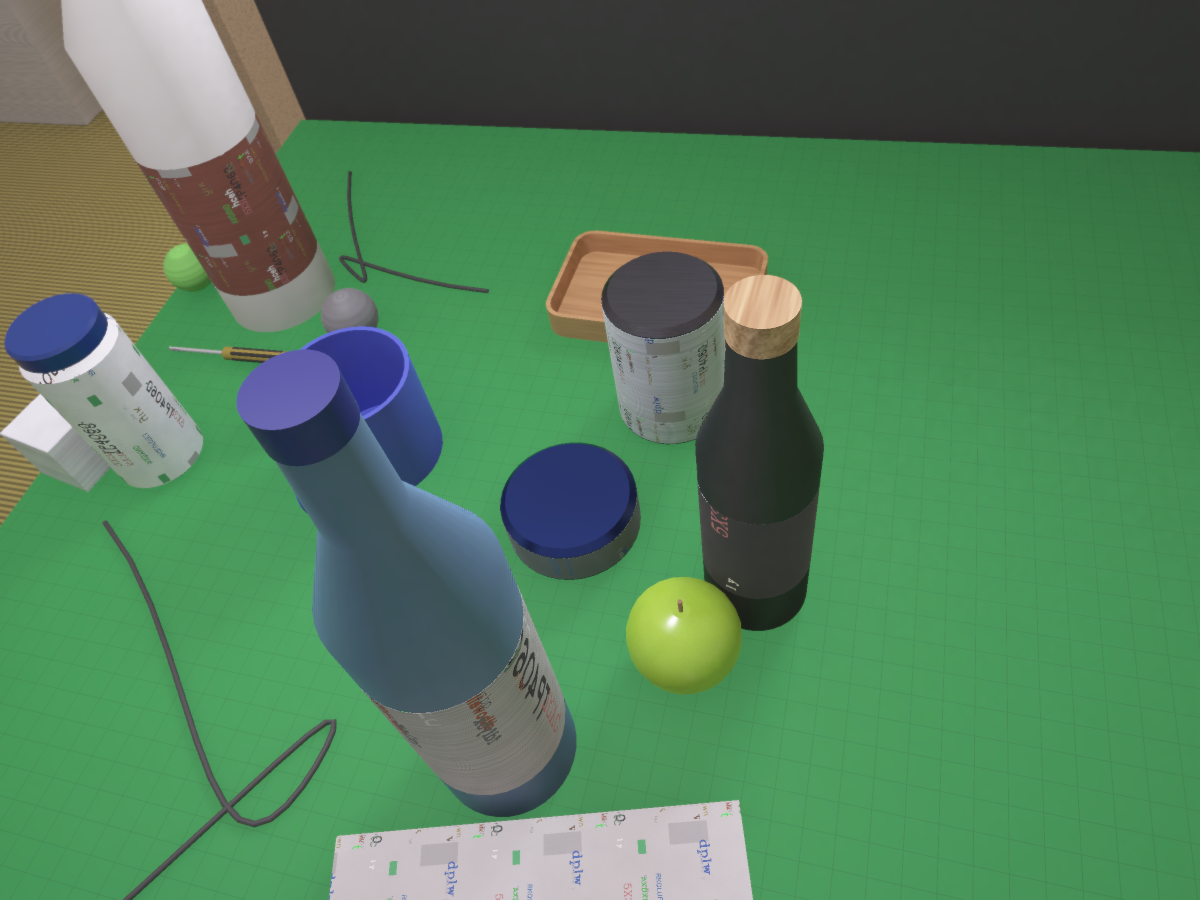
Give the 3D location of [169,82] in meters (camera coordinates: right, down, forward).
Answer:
(-0.268, -0.229, 0.555)

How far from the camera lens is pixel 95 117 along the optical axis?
218.6 cm

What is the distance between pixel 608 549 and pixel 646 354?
11.8 centimetres

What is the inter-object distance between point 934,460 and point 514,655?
33.1 centimetres

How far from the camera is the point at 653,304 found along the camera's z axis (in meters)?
0.526

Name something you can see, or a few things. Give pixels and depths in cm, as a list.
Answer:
- jar (104, 389): 55.7 cm
- ball (185, 269): 73.3 cm

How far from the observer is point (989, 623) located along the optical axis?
498mm

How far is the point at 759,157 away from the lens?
30.54 inches

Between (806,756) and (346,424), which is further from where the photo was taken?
(806,756)

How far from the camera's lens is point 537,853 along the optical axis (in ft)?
1.438

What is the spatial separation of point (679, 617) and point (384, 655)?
0.187 metres

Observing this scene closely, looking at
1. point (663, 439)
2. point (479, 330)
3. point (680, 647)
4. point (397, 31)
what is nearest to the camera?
point (680, 647)

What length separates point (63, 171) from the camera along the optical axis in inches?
80.90

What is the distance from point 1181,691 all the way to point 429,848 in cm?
39.5

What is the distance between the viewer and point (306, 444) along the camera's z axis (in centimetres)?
25.0

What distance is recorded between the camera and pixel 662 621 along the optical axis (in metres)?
0.462

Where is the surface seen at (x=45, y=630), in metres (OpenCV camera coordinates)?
(-0.358, 0.116, 0.575)

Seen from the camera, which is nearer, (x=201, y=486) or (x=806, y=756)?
(x=806, y=756)
